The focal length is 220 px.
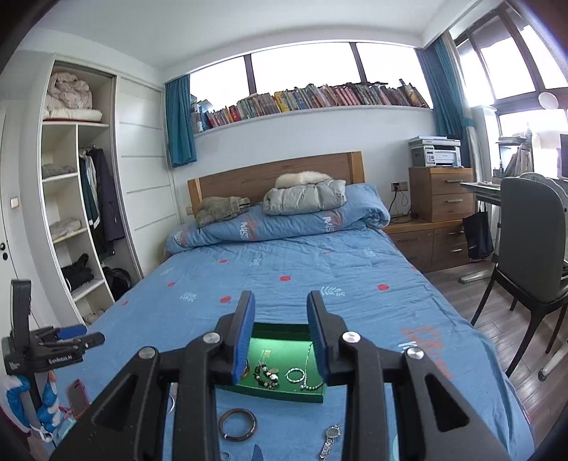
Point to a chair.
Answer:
(529, 248)

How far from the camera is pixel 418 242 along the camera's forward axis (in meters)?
1.45

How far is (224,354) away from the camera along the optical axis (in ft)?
0.24

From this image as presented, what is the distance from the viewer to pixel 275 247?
4.191 feet

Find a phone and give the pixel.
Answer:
(79, 394)

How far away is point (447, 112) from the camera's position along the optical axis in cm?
130.9

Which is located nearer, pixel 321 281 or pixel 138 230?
pixel 321 281

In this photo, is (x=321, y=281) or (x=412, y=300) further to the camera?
(x=321, y=281)

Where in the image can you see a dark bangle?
(237, 424)

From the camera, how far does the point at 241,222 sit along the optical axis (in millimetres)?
1451

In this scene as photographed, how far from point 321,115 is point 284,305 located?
5.333ft

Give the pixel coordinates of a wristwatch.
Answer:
(329, 440)

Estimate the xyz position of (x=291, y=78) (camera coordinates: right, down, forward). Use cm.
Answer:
(10.6, -157.1, 170.7)

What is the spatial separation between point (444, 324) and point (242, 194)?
1.74 m

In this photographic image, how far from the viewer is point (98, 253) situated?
3.730ft

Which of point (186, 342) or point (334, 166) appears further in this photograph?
point (334, 166)

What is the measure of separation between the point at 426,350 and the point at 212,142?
2.09m

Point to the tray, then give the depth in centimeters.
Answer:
[273,392], 34.2 centimeters

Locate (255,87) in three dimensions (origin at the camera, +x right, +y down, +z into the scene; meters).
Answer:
(-0.258, -1.501, 1.771)

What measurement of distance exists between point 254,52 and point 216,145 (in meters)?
1.10

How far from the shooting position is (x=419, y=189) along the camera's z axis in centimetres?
152.5

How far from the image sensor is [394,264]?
85.1cm
